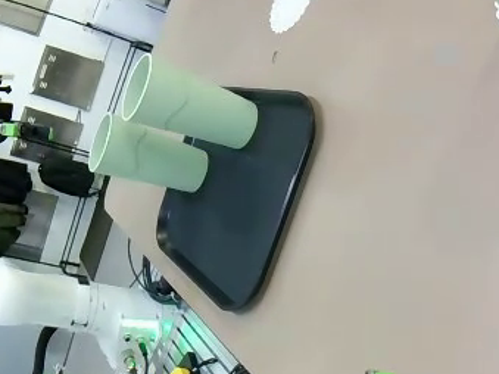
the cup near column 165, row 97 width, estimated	0.07 m
